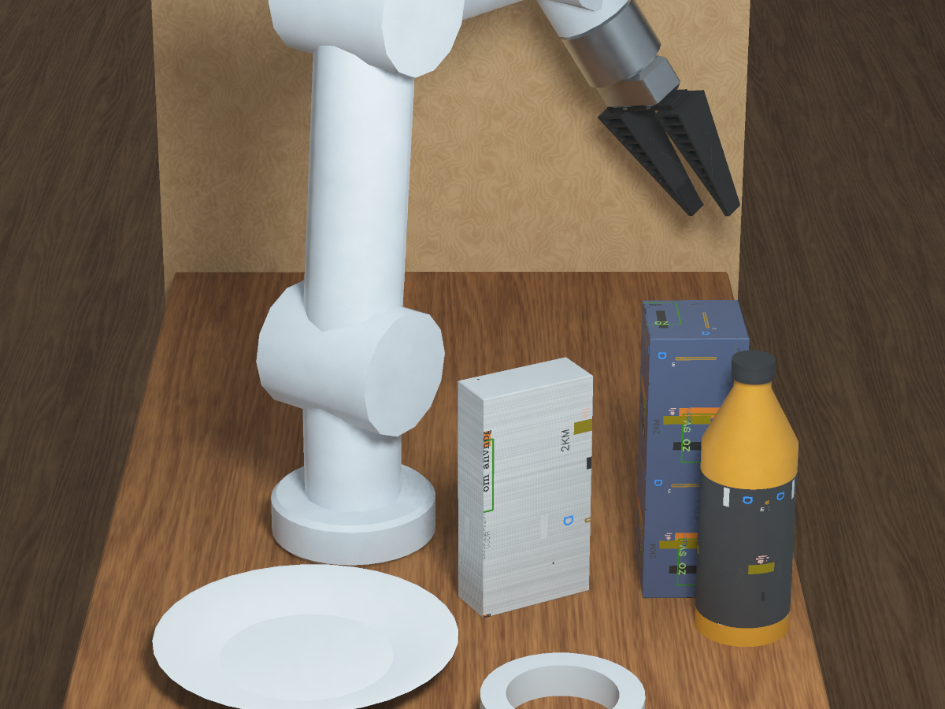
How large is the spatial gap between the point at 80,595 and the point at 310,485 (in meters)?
1.683

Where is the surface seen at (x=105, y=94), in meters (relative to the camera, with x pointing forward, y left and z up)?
(5.678, 0.749, 0.530)

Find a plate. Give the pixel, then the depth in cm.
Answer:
[305,638], 196.8 cm

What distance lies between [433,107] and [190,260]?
27.4 cm

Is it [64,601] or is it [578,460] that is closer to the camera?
[578,460]

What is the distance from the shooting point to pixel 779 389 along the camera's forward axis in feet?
14.205

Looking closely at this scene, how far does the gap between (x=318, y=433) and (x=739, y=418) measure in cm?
33.6

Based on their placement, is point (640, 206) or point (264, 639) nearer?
point (264, 639)

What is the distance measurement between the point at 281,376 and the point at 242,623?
19.1 centimetres

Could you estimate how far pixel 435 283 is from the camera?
2.596 m

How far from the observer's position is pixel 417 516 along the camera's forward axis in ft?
6.833

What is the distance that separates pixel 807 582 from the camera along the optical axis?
3.746 metres

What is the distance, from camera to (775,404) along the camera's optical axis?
6.294ft

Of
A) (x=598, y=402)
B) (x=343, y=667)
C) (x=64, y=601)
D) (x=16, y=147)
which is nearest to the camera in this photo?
(x=343, y=667)

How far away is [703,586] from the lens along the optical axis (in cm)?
196.7

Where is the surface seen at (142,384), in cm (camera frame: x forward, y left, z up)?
(434.4, 51.5, -4.7)

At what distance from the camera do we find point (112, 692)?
1907 millimetres

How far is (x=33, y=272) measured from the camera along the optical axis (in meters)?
4.777
